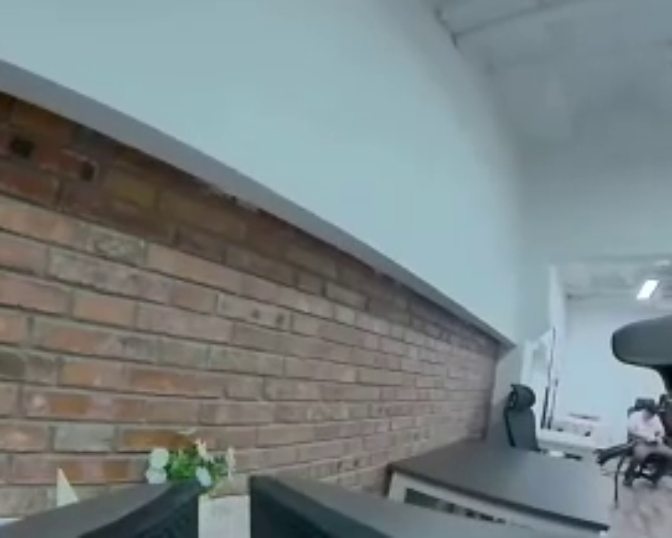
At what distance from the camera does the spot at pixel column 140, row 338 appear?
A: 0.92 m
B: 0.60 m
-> B
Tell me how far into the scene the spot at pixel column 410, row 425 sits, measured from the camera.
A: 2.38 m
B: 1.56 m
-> B
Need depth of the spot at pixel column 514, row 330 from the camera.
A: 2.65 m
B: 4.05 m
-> A
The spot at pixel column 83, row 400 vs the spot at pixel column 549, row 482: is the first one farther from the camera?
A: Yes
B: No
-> B
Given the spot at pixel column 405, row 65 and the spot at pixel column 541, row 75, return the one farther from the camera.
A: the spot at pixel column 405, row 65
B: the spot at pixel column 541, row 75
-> B
